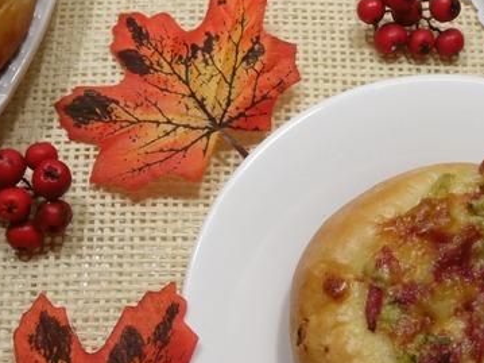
<question>Would you mind estimating how wide the decorative maple leaf @ x=181, y=89 is, in cm? No need to be exact. Digits only.</question>
<answer>7</answer>
<question>Checking: how far is the golden brown pastry @ x=468, y=347 from my camera right now, in cm? No need to be exact. Digits only.</question>
<answer>32</answer>
